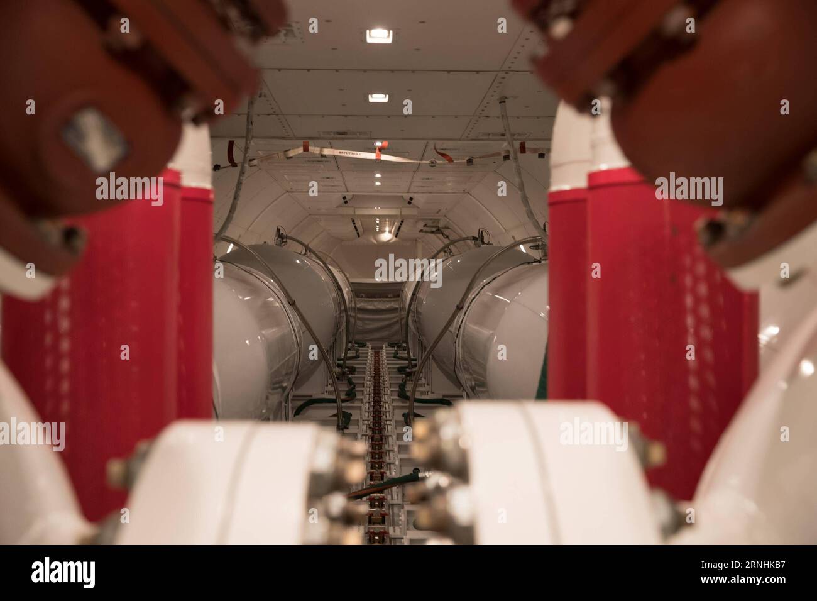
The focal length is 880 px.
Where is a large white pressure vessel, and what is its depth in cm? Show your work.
Pixel: (269, 329)
Endpoints: (241, 418), (290, 251)
Apparent size = √((290 − 241)² + (418 − 251)²) = 174 px
True size ≈ 77.2 cm
Distance from the camera = focal length × true size / apparent size = 880 × 77.2 / 174 = 390.4 cm
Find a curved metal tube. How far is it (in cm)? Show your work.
Pixel: (454, 315)
Endpoints: (407, 420), (533, 236)
Apparent size = √((533 − 407)² + (420 − 236)²) = 223 px
True size ≈ 106.5 cm
Distance from the camera = focal length × true size / apparent size = 880 × 106.5 / 223 = 420.3 cm
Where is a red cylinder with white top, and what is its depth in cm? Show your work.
Pixel: (662, 318)
Endpoints: (606, 105), (691, 495)
Apparent size = √((691 − 606)² + (495 − 105)²) = 399 px
True size ≈ 81.6 cm
Distance from the camera = focal length × true size / apparent size = 880 × 81.6 / 399 = 180.0 cm
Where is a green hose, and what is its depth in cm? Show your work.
Pixel: (386, 485)
Endpoints: (348, 496), (419, 474)
Apparent size = √((419 − 348)² + (496 − 474)²) = 74 px
True size ≈ 24.3 cm
Distance from the camera = focal length × true size / apparent size = 880 × 24.3 / 74 = 289.0 cm
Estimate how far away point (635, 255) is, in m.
1.819
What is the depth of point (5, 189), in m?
1.086
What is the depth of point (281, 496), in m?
1.182
